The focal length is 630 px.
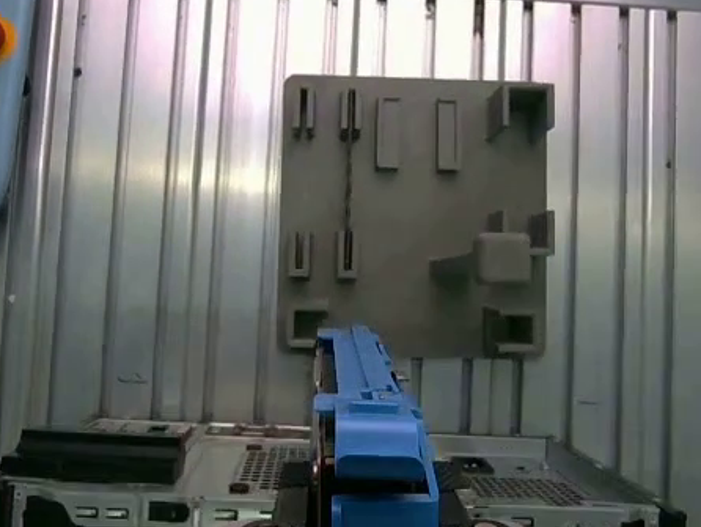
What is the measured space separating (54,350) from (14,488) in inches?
7.40

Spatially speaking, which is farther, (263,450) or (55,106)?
(55,106)

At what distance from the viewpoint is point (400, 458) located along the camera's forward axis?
0.13 meters

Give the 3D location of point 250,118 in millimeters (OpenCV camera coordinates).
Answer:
(-80, -115, 492)

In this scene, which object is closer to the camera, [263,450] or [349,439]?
[349,439]

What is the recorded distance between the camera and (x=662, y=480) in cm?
49.8

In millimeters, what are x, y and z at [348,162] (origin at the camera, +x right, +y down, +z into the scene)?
(-2, -78, 483)

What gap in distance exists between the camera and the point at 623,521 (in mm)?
322

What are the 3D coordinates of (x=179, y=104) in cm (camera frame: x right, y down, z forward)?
(-13.7, -12.7, 49.2)

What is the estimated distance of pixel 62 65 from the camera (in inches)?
19.01

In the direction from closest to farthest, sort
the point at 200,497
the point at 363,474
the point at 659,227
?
1. the point at 363,474
2. the point at 200,497
3. the point at 659,227

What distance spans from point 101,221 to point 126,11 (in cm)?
17.0

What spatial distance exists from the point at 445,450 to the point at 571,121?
279mm

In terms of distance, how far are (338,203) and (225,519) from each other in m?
0.25

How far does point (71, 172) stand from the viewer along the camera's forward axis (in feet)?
1.58

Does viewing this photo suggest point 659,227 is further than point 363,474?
Yes

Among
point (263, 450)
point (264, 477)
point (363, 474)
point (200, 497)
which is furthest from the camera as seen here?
point (263, 450)

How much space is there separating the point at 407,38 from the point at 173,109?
0.20 meters

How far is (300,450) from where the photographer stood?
1.351 feet

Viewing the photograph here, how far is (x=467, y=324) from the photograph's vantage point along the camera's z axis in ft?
1.60

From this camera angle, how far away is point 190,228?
487 mm

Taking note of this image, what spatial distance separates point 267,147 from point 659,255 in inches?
12.79

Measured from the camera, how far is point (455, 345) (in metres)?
0.49
